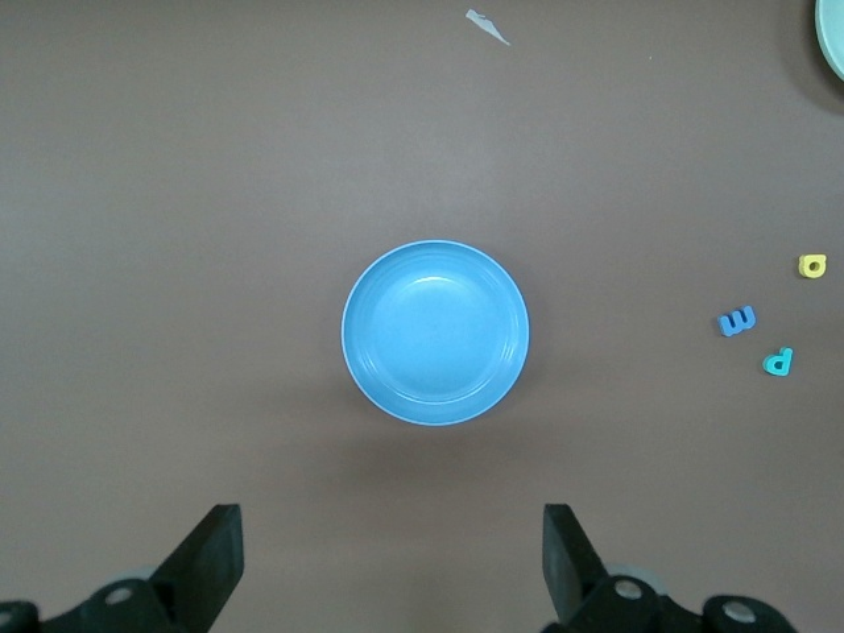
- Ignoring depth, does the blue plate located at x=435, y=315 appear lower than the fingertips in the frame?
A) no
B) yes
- A)
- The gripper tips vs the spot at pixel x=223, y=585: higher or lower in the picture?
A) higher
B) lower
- A)
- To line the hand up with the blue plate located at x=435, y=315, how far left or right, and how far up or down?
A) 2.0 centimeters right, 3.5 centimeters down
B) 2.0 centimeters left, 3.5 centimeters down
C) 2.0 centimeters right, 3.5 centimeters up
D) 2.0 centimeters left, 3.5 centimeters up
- C)
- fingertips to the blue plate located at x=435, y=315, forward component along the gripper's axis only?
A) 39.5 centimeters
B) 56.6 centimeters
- A)
